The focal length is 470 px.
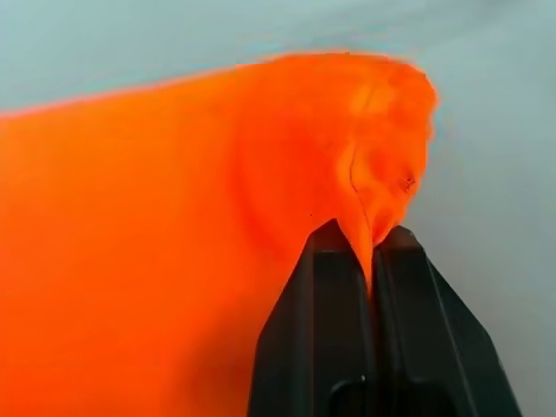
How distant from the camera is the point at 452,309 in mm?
65

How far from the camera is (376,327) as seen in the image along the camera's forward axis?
65 millimetres

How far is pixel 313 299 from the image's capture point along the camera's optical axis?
66 mm

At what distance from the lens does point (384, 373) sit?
0.197 feet

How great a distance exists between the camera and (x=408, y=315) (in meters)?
0.063

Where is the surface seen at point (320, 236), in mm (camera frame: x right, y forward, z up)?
(7, 78, -5)

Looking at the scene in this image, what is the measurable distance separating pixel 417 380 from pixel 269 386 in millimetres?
18

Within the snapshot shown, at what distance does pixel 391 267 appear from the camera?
0.229ft

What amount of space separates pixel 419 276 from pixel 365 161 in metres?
0.030

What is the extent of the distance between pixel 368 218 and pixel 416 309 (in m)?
0.020

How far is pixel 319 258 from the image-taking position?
0.237 feet

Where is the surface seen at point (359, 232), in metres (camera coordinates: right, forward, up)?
(0.014, 0.077, -0.004)

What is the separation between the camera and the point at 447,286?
0.226ft

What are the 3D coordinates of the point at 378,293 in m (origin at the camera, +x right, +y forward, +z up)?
(0.015, 0.068, -0.012)

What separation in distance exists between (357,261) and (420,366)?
19 mm

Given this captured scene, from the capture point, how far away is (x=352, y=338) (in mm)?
61
